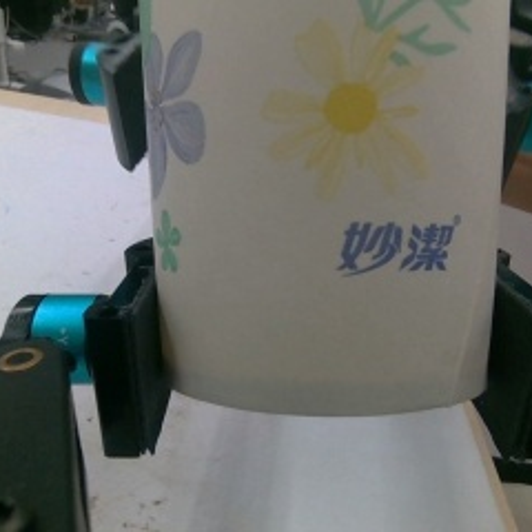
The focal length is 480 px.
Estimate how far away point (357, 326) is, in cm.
7.0
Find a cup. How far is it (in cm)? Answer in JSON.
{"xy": [320, 200], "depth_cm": 6.8}
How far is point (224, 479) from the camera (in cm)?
19.9
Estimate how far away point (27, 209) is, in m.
0.35
